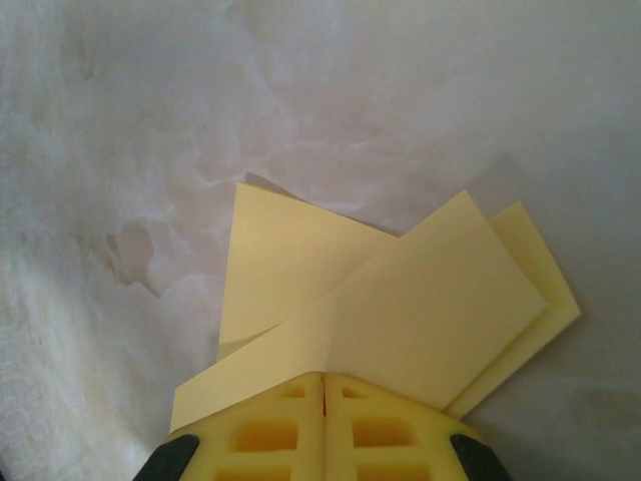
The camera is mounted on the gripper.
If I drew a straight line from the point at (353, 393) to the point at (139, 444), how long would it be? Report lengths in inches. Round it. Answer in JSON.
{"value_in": 5}

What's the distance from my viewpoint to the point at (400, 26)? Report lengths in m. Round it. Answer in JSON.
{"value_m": 0.07}

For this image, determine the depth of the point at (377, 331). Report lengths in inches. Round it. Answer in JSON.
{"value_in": 3}

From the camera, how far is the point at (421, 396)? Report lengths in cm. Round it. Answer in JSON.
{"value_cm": 8}

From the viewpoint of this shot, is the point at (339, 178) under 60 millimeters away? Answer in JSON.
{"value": false}

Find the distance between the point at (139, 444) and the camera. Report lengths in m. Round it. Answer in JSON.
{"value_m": 0.17}

